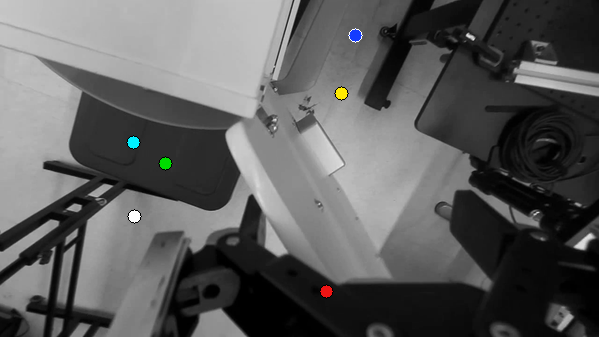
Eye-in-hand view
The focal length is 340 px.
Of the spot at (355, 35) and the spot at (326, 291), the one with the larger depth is the spot at (355, 35).
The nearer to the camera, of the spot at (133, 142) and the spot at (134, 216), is the spot at (133, 142).
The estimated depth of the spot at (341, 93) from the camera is 1.4 m.
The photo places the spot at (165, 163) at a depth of 1.3 m.
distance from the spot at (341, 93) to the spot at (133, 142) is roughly 0.8 m
